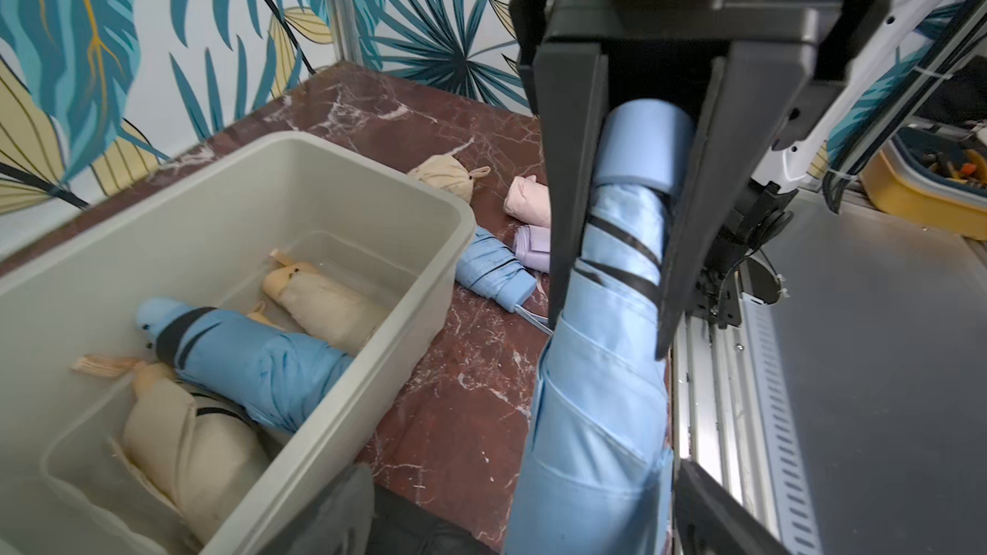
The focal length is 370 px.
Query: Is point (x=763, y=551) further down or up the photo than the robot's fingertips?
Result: Point (x=763, y=551) is further down in the photo.
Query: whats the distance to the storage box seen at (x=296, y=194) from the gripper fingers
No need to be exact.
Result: The fingertips are 38 cm from the storage box seen at (x=296, y=194).
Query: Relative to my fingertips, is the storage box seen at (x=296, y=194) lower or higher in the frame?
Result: In the frame, the storage box seen at (x=296, y=194) appears higher than the fingertips.
